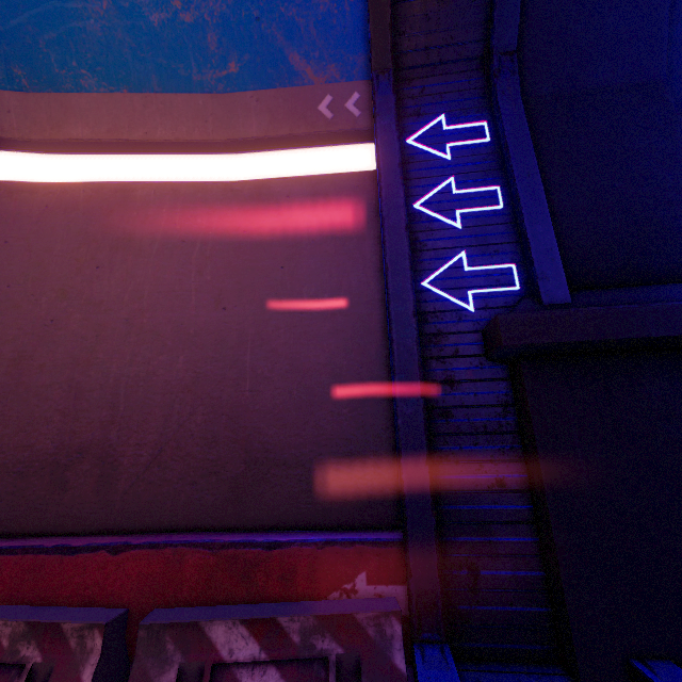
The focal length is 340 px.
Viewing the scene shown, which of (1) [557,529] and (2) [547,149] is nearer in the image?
(1) [557,529]

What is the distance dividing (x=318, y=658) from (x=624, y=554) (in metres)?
3.38

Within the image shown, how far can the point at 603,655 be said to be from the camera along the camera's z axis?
11.4 ft

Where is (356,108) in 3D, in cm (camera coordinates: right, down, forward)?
(30, -454, 665)

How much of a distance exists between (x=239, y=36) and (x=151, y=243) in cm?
426

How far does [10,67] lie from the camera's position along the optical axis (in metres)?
6.53

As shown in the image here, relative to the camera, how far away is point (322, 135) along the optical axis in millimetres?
6844

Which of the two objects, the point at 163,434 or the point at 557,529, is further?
the point at 163,434

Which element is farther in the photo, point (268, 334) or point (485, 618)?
point (268, 334)

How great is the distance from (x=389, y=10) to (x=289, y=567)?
8768 mm

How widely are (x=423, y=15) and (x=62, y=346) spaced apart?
337 inches

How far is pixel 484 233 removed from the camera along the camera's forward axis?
5434mm

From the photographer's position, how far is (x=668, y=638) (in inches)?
135

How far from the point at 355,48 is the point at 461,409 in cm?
688

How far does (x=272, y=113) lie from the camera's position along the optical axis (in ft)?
22.2

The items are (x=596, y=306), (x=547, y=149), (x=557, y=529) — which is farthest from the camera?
(x=547, y=149)

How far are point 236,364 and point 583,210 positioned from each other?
615 centimetres

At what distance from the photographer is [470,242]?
17.8 feet

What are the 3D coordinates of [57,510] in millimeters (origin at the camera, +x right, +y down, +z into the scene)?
(-4226, 2529, 5074)

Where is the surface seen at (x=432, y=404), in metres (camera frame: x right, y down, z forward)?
(1.27, 0.88, 4.75)

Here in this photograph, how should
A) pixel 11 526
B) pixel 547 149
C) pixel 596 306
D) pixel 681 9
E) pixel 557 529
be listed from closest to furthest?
pixel 557 529
pixel 596 306
pixel 11 526
pixel 547 149
pixel 681 9

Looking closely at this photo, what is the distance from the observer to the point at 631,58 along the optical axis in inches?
234

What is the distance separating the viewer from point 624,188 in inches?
214
